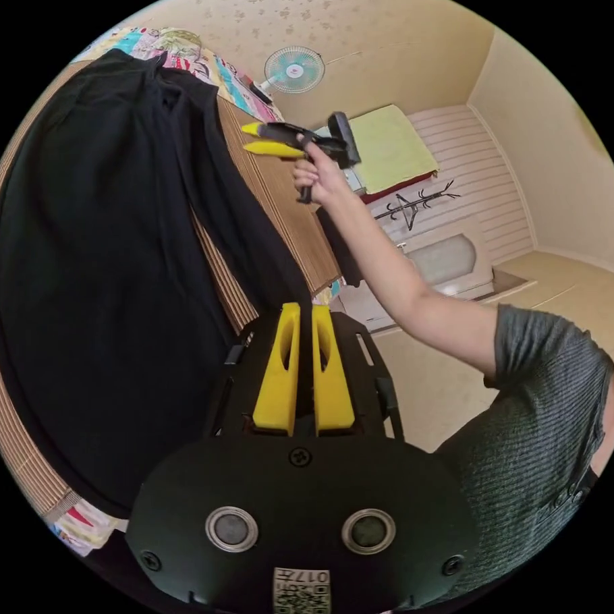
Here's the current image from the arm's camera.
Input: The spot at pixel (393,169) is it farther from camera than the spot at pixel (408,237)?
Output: nope
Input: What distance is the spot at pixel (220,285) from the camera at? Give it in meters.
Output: It's 0.2 meters away.
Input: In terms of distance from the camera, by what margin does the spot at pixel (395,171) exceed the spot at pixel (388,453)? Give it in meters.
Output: 1.4 meters more distance.
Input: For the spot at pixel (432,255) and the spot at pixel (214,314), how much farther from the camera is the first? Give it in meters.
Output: Just about 1.7 meters.
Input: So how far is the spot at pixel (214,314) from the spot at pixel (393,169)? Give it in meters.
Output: Around 2.1 meters, point to point.
